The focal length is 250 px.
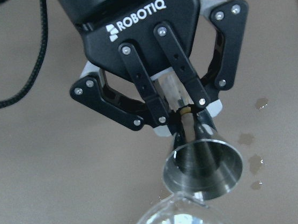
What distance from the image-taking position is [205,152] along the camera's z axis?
0.496ft

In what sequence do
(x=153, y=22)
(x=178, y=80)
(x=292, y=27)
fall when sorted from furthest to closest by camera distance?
(x=292, y=27) → (x=178, y=80) → (x=153, y=22)

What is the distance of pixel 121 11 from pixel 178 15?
0.107 feet

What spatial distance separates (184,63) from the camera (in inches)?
5.86

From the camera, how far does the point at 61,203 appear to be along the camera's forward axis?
1.181 ft

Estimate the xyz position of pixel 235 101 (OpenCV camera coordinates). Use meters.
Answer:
(0.116, -0.014, 0.329)

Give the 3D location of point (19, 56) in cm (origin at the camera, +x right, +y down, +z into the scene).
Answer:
(-18.9, -8.1, 36.6)

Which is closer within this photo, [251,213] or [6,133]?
[251,213]

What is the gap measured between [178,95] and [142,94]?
38mm

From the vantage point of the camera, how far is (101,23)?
0.471 ft

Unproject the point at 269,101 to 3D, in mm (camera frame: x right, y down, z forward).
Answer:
(161, -14, 324)

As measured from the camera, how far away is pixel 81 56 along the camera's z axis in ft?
1.17

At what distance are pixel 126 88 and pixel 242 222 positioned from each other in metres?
0.24

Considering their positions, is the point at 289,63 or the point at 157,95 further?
the point at 289,63

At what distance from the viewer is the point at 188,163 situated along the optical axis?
6.10 inches

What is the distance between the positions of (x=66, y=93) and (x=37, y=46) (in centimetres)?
8.2

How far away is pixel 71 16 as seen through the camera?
0.447 feet

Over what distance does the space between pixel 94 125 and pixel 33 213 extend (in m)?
0.16

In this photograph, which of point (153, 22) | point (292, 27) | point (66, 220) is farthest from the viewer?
point (66, 220)

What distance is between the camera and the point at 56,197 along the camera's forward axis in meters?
0.36

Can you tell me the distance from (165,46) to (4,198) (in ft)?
1.17

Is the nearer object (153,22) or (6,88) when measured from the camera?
(153,22)

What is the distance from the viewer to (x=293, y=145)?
1.052 feet
